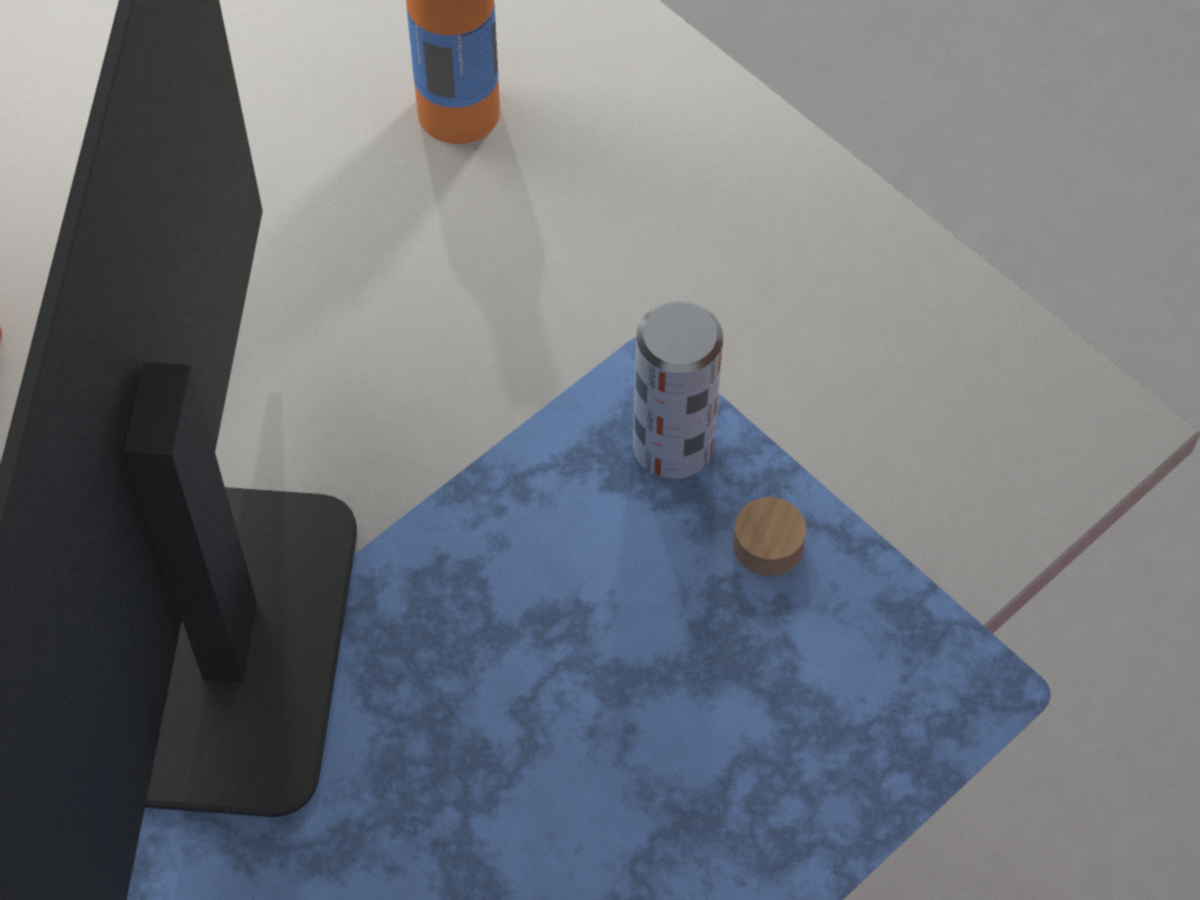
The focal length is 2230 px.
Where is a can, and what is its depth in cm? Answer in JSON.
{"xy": [676, 389], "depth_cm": 135.6}
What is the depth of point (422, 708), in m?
1.37
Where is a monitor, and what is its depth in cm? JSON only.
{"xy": [152, 498], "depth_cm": 117.5}
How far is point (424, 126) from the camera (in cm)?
160.0
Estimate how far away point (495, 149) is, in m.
1.59
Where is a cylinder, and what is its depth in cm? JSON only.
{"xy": [769, 536], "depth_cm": 140.5}
